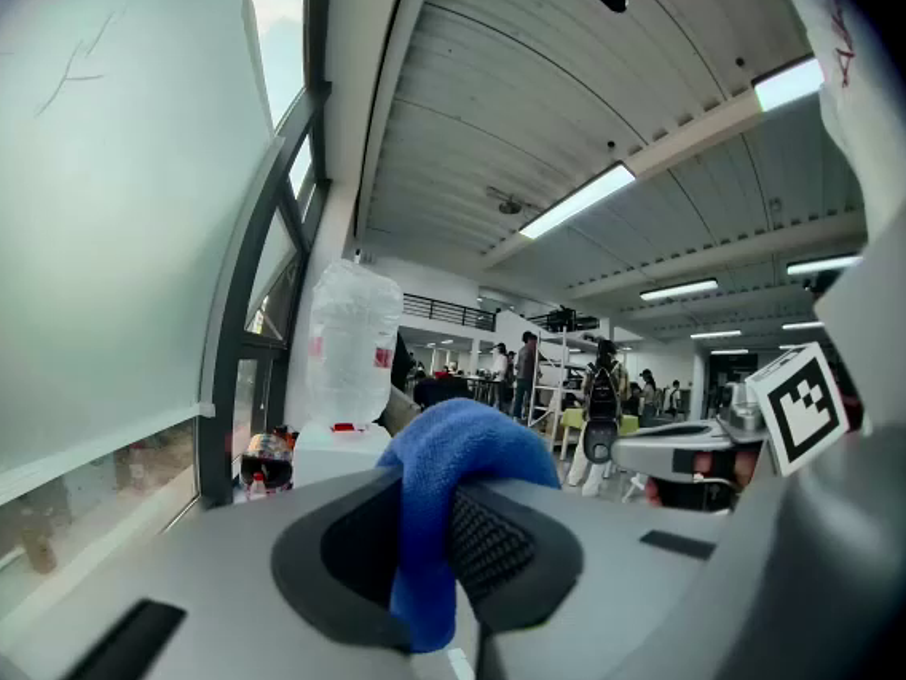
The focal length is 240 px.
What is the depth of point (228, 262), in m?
0.767
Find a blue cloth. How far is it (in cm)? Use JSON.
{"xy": [460, 439], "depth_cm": 9.2}
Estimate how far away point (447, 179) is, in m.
2.054
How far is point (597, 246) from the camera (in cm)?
260.7
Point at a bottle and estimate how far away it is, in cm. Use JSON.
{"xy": [356, 305], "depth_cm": 59.5}
